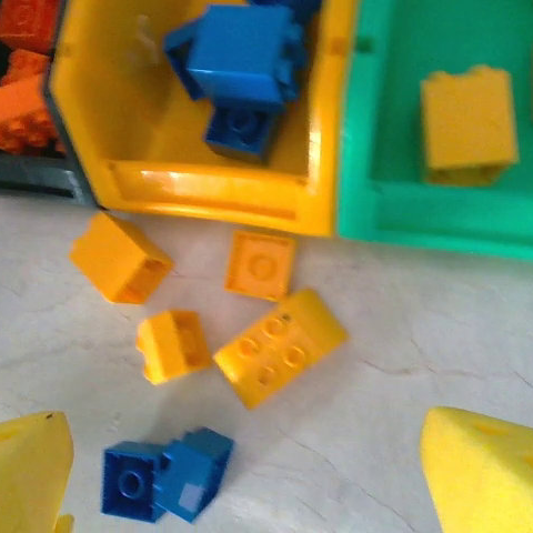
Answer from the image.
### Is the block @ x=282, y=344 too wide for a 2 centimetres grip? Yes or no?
yes

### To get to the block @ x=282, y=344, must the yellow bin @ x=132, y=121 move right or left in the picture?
right

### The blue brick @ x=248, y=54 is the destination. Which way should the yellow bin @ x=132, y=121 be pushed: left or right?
right

